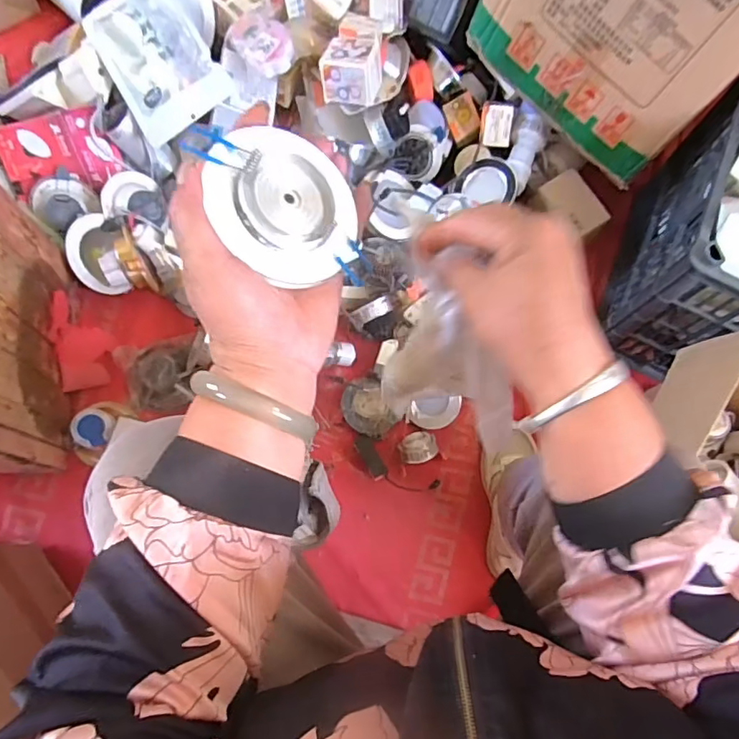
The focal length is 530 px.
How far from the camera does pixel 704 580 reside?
0.856 feet

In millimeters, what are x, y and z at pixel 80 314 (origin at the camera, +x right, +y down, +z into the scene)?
(-438, -71, 860)

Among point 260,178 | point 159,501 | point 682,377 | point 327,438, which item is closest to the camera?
point 159,501

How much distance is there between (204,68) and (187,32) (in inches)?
2.49

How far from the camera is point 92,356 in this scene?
0.798m

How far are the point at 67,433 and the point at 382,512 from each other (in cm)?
47.0

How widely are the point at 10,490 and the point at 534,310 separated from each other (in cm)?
82.7

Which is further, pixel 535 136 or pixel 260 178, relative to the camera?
pixel 535 136

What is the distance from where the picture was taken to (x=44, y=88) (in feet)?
2.859

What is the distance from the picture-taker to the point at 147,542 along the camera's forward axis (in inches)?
10.24

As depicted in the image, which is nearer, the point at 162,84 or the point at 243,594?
the point at 243,594

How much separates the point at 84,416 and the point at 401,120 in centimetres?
63.0

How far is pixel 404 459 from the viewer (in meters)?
0.808

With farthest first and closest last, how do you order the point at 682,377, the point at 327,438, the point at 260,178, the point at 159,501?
the point at 327,438
the point at 682,377
the point at 260,178
the point at 159,501

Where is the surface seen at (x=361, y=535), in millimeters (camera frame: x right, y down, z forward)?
(-12, 258, 777)

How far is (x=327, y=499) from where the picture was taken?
13.84 inches

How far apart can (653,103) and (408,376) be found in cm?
63.4

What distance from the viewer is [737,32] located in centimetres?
68.5

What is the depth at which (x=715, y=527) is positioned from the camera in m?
0.255

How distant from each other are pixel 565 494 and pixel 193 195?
26.3cm

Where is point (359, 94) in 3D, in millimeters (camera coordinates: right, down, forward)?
(-11, -365, 822)

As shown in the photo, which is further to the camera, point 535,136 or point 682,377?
point 535,136

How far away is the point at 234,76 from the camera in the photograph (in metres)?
0.847
